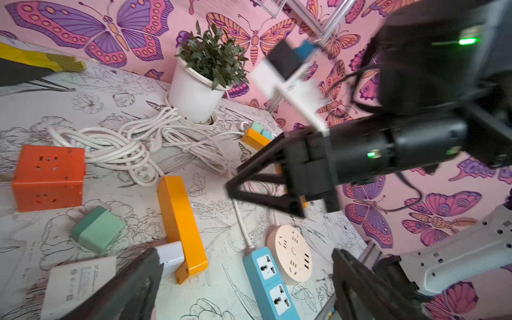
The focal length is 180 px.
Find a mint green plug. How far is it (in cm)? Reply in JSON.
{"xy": [96, 231], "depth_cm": 23.1}
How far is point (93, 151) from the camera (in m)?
0.320
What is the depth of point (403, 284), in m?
0.358
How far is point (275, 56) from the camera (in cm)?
15.1
